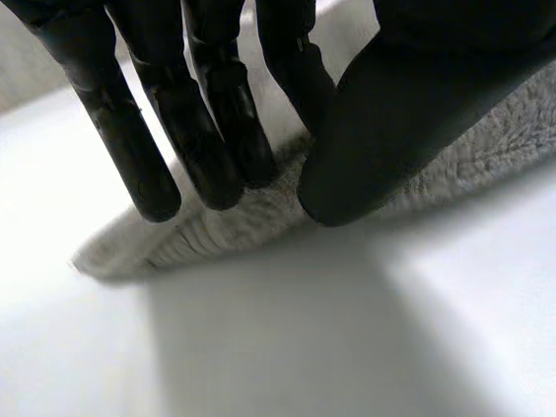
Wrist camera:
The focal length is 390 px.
### Determine the additional camera distance of the spot at (75, 192) over the spot at (121, 328). Report lengths in inches. Leave out the unit.
4.4

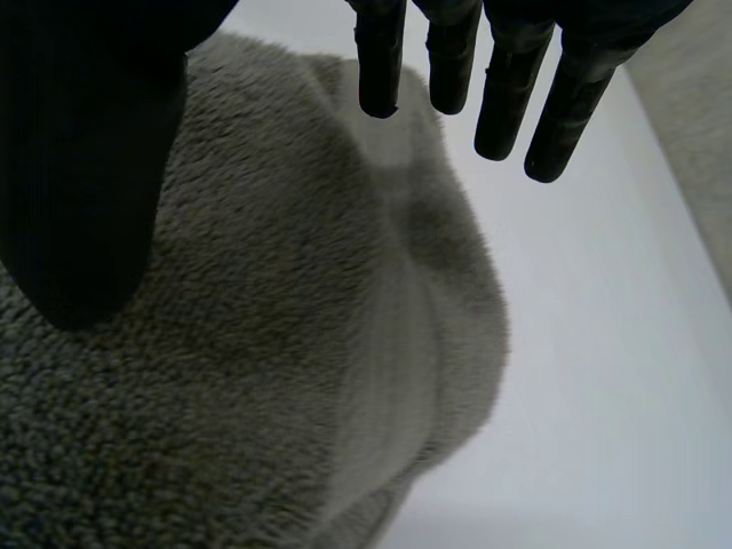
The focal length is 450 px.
### Determine the additional camera distance of the spot at (652, 219) over the spot at (579, 279). Report lengths in inches. Leave out the unit.
5.8

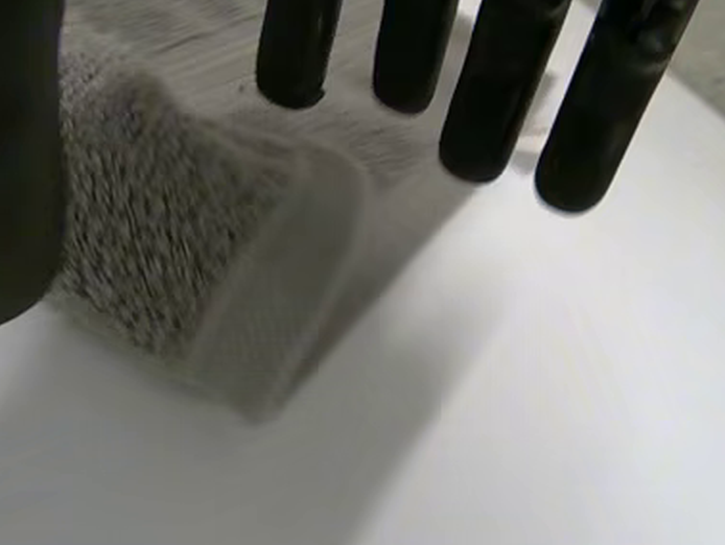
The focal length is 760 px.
### Determine the additional camera distance of the spot at (716, 192) over the spot at (681, 271). Report lengths in inches. Leave out the unit.
3.3

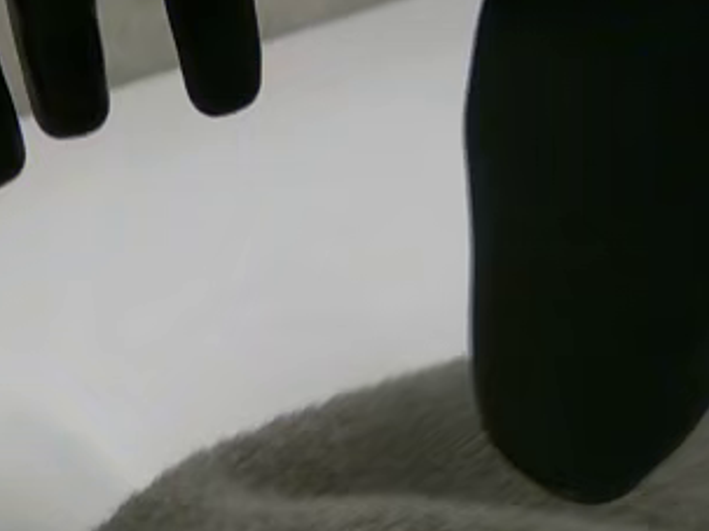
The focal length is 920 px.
### Determine the additional camera distance of the spot at (64, 202) over the spot at (108, 316). Report lengths in inches. Leave out the unit.
4.5

